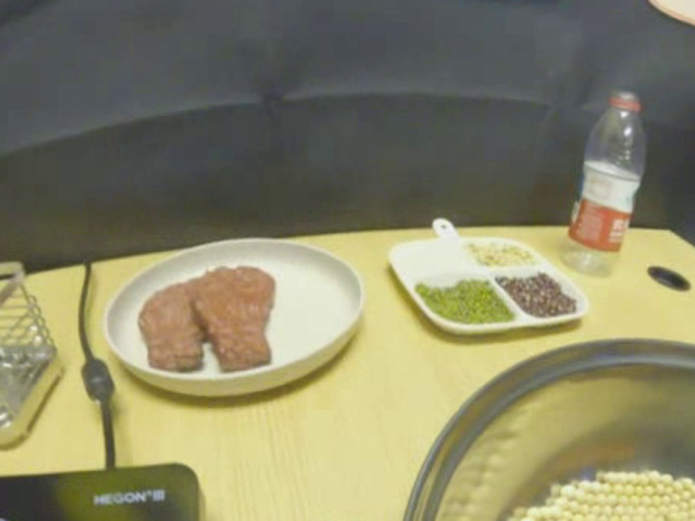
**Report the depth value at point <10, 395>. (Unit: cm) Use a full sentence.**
In this image, the depth of point <10, 395> is roughly 27.7 centimetres.

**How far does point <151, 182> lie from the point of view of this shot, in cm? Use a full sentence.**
The range from the camera to point <151, 182> is 51.8 centimetres.

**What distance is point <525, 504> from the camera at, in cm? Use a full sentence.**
The camera sees point <525, 504> at a depth of 19.0 centimetres.

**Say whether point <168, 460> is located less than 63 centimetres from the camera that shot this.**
yep

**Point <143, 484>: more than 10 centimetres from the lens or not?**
yep

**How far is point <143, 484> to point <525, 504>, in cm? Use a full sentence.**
Going straight from point <143, 484> to point <525, 504> covers 18.1 centimetres.

